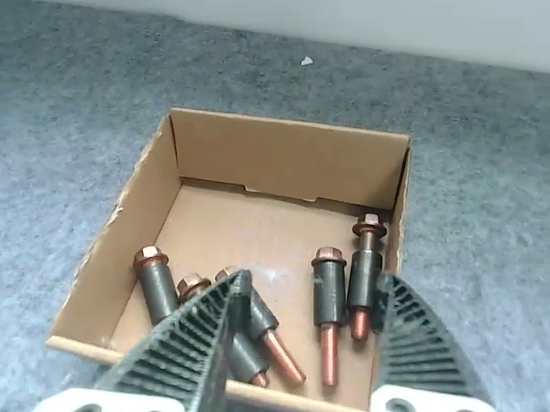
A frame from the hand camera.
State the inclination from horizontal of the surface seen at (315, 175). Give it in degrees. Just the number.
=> 66
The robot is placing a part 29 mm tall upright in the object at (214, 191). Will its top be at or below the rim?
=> yes
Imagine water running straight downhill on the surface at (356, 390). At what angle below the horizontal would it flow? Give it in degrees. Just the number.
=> 1
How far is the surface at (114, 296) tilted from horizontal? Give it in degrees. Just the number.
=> 88
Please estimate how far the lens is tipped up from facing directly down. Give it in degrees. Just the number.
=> 33
